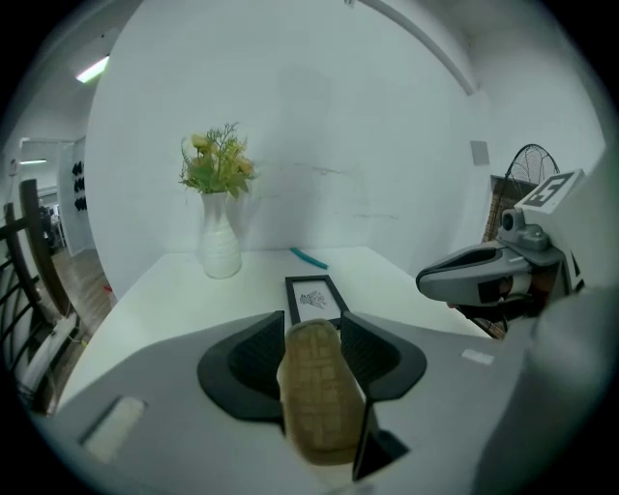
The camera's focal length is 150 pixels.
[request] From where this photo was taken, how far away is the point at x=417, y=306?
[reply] 29.2 centimeters
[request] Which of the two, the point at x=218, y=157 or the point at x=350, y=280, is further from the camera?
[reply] the point at x=350, y=280
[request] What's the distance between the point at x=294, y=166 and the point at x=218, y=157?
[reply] 24.2 centimeters
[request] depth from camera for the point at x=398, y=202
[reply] 59.2 centimeters
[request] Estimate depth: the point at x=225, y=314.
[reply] 23.2 centimeters
